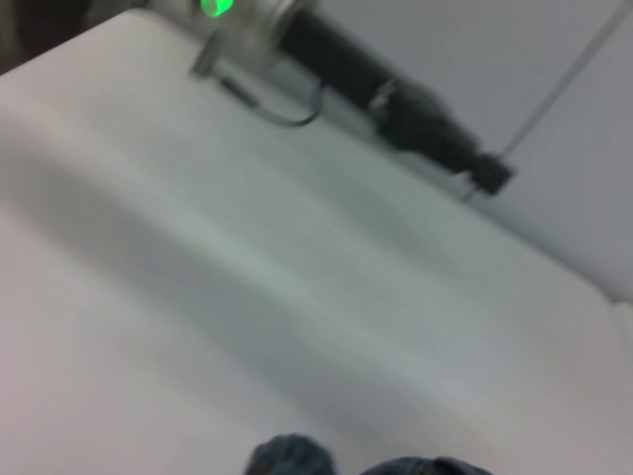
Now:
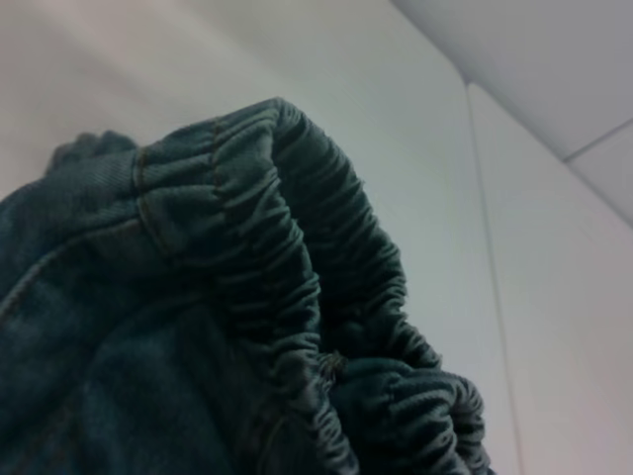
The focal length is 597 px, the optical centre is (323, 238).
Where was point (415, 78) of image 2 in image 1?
[572, 304]
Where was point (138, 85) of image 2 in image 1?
[318, 365]
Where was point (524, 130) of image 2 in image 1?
out of view
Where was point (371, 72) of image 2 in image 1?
[525, 307]
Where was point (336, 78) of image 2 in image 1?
[491, 321]
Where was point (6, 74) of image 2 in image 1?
[219, 376]
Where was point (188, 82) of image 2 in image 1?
[358, 353]
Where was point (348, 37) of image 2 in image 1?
[498, 276]
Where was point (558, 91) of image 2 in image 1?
out of view
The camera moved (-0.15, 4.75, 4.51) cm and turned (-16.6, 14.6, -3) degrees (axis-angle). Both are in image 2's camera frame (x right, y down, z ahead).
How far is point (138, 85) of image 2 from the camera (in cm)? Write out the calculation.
Match in image 1: (318, 365)
Lens distortion: small
With the camera's turn undone = (318, 365) rotated by (16.6, -14.6, 3) degrees = (160, 186)
Disparity in y = 186 - 85 = 101 px
Pixels from centre = 186 - 238 = -52 px
Depth = (focal length * move down - pixels from centre * move ahead) / disparity = (597 * 4.75 - (-52) * 4.51) / 101 = (2835.75 - (-234.52)) / 101 = 3070.27 / 101 = 30.4 cm
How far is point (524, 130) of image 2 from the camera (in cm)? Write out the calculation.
Match in image 1: out of view, so can't triangulate
Depth ≈ 71.2 cm
